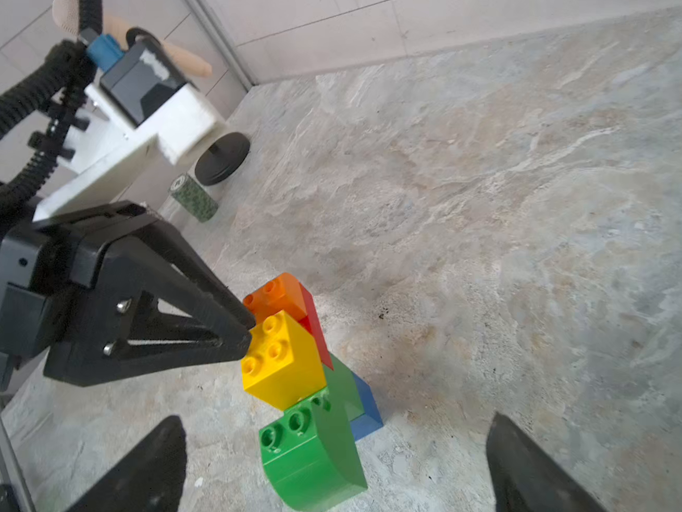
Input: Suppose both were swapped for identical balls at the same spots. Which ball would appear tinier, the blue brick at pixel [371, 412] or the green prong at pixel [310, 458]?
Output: The blue brick
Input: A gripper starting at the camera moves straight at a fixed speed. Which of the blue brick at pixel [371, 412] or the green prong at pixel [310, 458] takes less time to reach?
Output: The green prong
